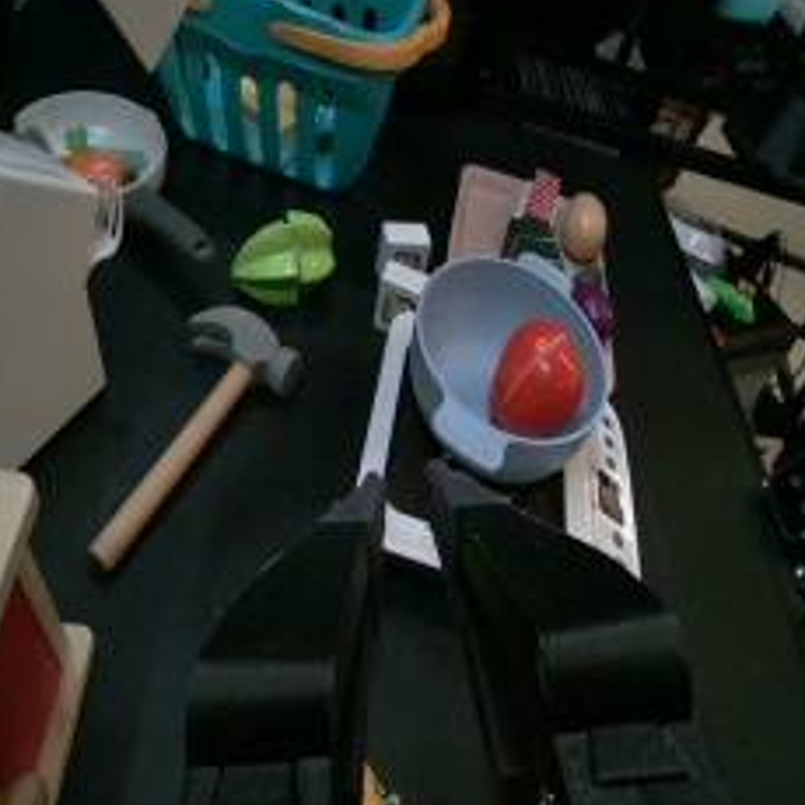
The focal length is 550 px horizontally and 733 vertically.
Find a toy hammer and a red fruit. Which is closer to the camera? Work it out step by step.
Toy hammer: pixel (253, 351), depth ≈ 36.2 cm
Red fruit: pixel (540, 376), depth ≈ 32.3 cm
Compare the depths: 32.3 < 36.2
Answer: red fruit
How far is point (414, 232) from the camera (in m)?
0.449
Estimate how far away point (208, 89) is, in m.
0.456
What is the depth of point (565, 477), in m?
0.358
